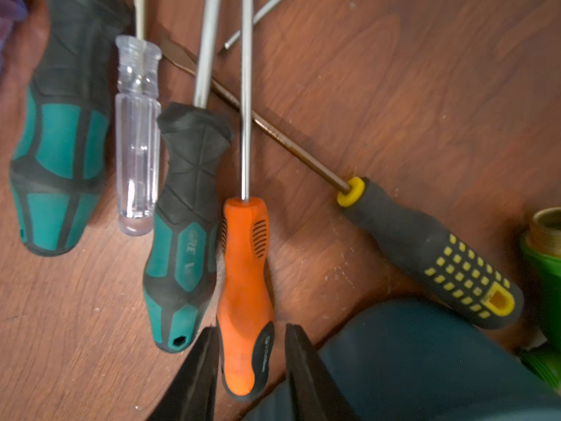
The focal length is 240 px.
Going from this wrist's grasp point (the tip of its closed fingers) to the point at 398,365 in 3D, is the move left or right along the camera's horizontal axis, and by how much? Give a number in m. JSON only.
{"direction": "right", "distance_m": 0.059}

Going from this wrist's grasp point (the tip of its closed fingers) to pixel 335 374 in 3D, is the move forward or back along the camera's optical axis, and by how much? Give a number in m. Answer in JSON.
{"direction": "forward", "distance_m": 0.026}

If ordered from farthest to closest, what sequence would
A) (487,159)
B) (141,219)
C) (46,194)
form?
1. (487,159)
2. (141,219)
3. (46,194)

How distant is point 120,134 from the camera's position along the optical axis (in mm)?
90

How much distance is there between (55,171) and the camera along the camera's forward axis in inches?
3.04

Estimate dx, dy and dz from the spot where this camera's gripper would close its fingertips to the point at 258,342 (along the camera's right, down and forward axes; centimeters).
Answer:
(-0.2, 0.8, 1.5)

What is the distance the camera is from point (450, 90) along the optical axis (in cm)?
11.2

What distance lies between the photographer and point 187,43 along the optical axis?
0.091 m

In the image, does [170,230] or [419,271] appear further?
[419,271]

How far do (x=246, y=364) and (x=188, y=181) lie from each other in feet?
0.276

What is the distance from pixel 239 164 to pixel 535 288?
188 millimetres

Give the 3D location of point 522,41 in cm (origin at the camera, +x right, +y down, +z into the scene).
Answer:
(10.1, -6.6, 11.0)

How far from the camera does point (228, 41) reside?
9.2 centimetres

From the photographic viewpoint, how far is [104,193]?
10.7 centimetres

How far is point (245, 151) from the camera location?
3.99 inches

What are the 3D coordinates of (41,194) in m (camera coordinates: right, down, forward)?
(-0.087, -0.005, 0.077)

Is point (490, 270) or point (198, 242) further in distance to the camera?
point (490, 270)

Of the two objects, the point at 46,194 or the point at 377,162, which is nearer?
the point at 46,194

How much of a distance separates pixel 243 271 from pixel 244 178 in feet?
0.127

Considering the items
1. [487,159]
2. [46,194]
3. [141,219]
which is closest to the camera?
[46,194]

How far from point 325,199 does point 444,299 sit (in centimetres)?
7.0

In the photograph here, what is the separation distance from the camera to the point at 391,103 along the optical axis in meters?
0.110

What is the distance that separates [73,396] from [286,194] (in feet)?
0.637

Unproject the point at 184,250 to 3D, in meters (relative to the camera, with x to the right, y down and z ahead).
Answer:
(-0.039, 0.015, 0.090)

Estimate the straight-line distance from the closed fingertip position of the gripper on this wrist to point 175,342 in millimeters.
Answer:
40

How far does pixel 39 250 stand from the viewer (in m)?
0.086

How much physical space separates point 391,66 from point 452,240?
0.075 meters
